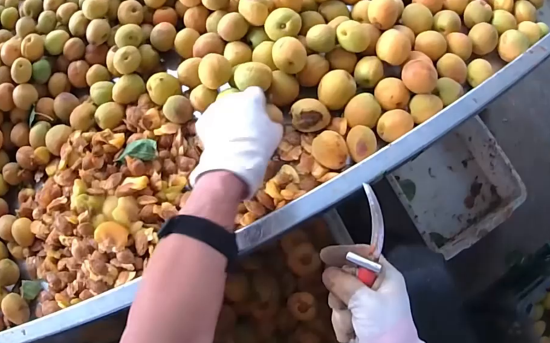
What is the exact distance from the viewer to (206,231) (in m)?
0.296

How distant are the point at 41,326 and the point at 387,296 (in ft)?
1.357

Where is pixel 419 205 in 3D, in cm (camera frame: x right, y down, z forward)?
(33.8, 8.8, 82.5)

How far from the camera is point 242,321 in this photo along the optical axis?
0.549 meters

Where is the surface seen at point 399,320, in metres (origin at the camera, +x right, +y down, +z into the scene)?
(0.114, 0.141, 0.310)

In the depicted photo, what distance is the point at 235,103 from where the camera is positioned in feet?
1.254

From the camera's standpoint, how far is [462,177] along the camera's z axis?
32.19 inches

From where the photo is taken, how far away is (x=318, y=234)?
61.1 cm

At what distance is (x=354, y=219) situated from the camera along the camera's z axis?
0.778 metres

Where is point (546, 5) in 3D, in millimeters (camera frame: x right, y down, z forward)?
(511, -281, 498)

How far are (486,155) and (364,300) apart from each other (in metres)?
0.650

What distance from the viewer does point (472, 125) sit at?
797 millimetres

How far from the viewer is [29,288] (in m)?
0.433

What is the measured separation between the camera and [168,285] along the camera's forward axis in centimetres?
24.9

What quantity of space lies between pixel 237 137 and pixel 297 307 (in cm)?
32.5
